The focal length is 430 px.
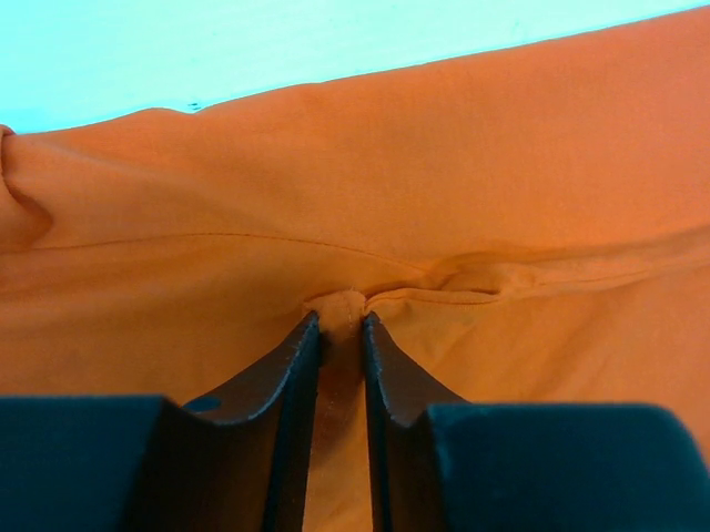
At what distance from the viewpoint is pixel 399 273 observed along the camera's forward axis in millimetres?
156

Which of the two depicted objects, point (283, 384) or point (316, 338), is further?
point (316, 338)

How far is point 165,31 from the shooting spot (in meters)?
0.14

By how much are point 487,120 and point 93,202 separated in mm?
136

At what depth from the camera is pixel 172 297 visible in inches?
5.44

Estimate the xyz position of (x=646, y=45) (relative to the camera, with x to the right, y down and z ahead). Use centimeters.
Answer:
(11.4, -9.0, 17.2)

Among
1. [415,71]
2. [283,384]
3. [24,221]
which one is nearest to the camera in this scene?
[283,384]

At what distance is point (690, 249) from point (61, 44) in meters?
0.25

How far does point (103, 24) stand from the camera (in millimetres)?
134

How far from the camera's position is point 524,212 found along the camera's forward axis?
0.17 m

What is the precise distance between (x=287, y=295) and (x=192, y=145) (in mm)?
57

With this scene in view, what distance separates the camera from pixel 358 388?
154mm

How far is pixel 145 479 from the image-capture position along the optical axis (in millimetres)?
39

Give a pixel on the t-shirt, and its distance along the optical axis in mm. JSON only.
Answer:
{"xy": [444, 166], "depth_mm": 158}

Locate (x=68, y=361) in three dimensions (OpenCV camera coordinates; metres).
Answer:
(-0.094, 0.030, 0.137)

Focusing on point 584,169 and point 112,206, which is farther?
point 584,169

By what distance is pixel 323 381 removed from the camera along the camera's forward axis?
0.15 meters

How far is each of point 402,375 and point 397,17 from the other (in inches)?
5.01
